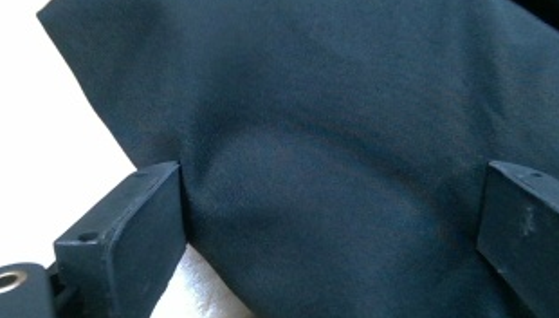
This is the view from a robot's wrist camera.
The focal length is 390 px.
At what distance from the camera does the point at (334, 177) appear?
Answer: Estimated at 3.9 inches.
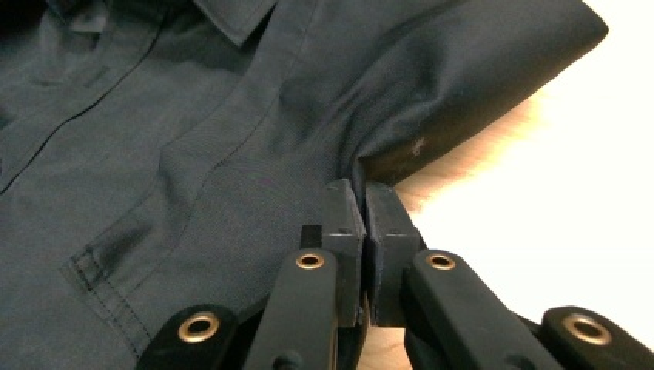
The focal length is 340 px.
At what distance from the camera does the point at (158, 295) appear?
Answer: Estimated at 4.6 inches.
